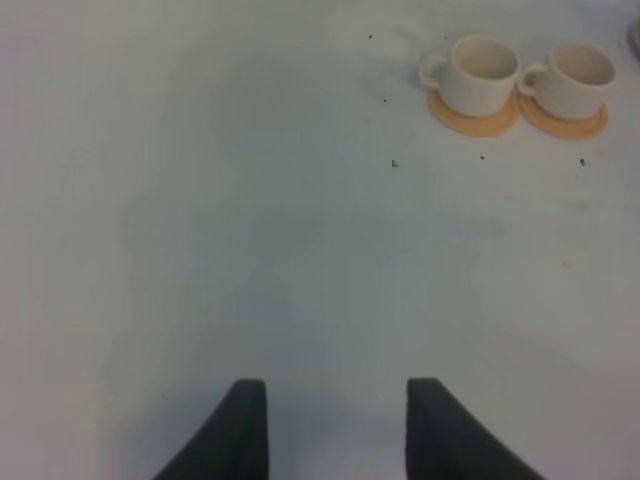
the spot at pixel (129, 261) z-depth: 0.369 m
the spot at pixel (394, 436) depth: 0.321 m
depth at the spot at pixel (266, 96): 0.470 m
